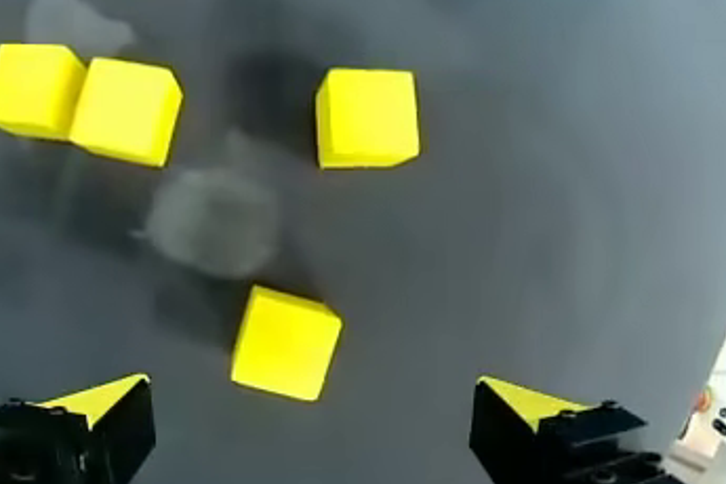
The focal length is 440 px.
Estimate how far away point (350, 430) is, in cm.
17.2
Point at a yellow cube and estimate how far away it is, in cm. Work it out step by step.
Position in the image: (287, 333)
Edges: (241, 332), (330, 358)
Size in pixels = √((330 − 241)² + (358 − 332)²) = 93 px
Real size ≈ 3.1 cm
Distance = focal length × real size / size in pixels = 440 × 3.1 / 93 = 14.7 cm
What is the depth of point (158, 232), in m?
0.163
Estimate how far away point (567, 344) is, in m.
0.189
